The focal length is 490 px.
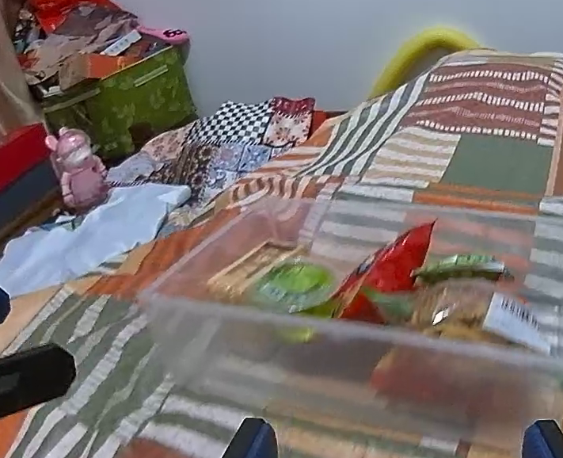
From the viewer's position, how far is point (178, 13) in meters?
1.83

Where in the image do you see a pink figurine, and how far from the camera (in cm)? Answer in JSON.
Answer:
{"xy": [77, 170], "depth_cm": 113.2}

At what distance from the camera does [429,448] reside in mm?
231

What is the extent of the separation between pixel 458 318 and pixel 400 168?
0.32 meters

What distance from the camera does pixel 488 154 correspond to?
0.51 meters

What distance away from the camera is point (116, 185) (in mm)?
1158

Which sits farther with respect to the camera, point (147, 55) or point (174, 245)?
point (147, 55)

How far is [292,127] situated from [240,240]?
2.541 ft

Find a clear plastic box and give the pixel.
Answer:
[378, 356]

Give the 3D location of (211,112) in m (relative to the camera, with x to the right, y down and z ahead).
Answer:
(-0.309, -0.492, 2.023)

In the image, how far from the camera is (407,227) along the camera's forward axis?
35.9 cm

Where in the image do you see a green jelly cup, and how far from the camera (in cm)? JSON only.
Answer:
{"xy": [296, 286], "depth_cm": 30.4}

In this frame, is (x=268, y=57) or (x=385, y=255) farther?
(x=268, y=57)

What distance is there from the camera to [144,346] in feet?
1.23

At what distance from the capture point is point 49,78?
1650 millimetres

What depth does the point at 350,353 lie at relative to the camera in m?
0.24

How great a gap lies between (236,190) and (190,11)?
1458 mm

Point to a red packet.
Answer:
(386,277)

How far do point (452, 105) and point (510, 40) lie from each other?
1.01 m

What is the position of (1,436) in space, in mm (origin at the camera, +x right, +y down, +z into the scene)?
(-232, 145, 316)

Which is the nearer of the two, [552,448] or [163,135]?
[552,448]
